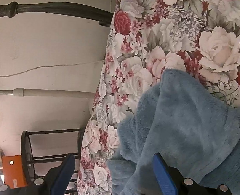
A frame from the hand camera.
The photo places the spot at pixel (225, 104) at a depth of 13.9 cm.
The z-distance from the camera to the spot at pixel (149, 102) is 22.6 cm.
Straight-line distance, the spot at pixel (162, 69) to the spot at pixel (25, 145): 77.5 cm.
The spot at pixel (25, 145) sits 58.4 cm from the camera.
Looking through the camera, the spot at pixel (210, 96) is about 14.5 cm away.
Relative to the camera, the spot at pixel (162, 69) sits at a depth of 23.3 cm.
